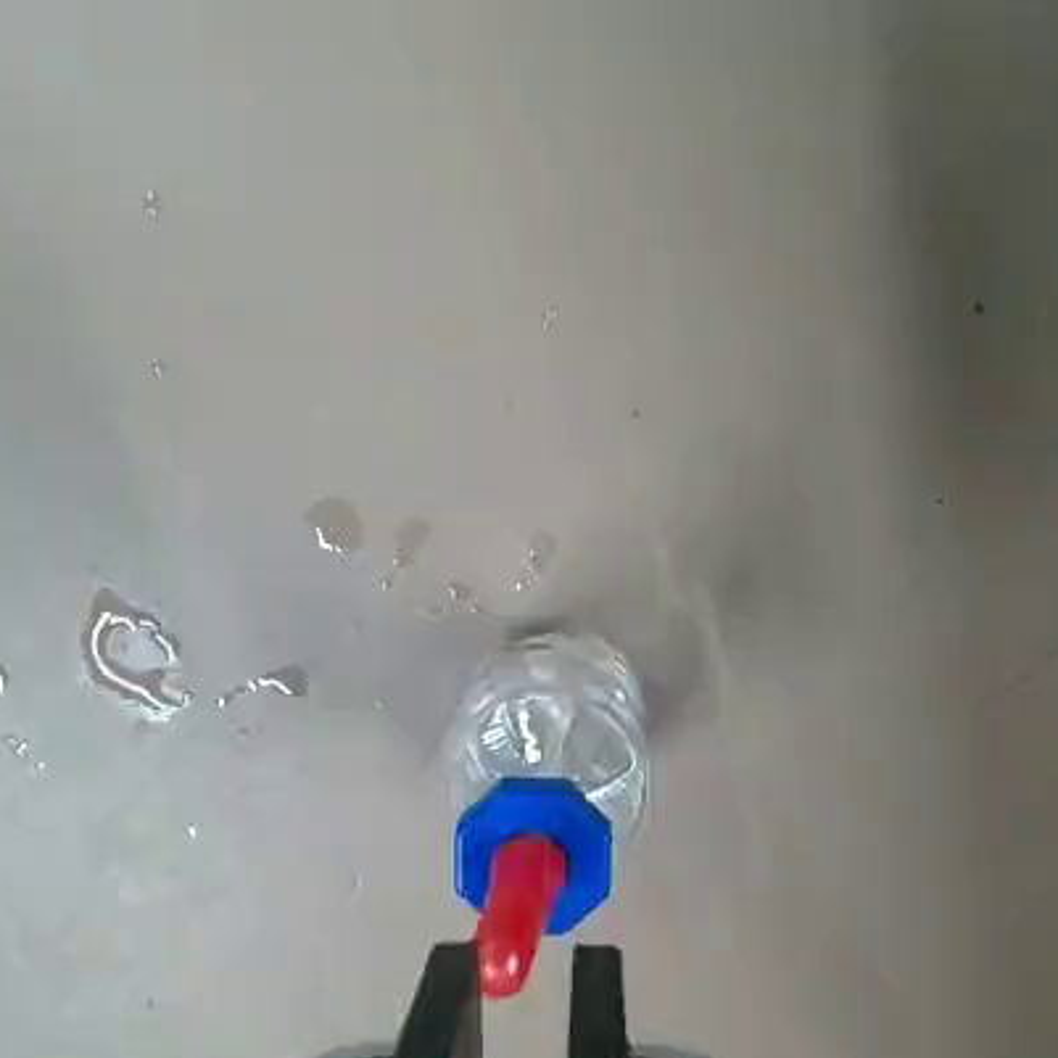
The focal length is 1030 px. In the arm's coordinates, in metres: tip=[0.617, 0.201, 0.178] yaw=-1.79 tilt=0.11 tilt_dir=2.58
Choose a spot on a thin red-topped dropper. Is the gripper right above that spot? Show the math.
Thin red-topped dropper: pixel (526, 871)
Spot straight below the gripper: (558, 826)
Offset right in the image: about -0.006 m
Offset up in the image: about -0.004 m
Image right, in the arm's axes = (cos(yaw), sin(yaw)) = (cos(-1.79), sin(-1.79)) = (-0.217, -0.976)
Image up, in the arm's axes = (-sin(yaw), cos(yaw)) = (0.976, -0.217)
Move = offset right * image right + offset up * image up = -0.006 * (-0.217, -0.976) + (-0.004) * (0.976, -0.217) = (-0.003, 0.007) m
Target = tip + move = (0.617, 0.201) + (-0.003, 0.007) = (0.614, 0.208) m
Distance to move = sqrt((-0.003)^2 + 0.007^2) = 0.008 m
Lined up (within 0.02 m)? 0.008 < 0.02, so yes
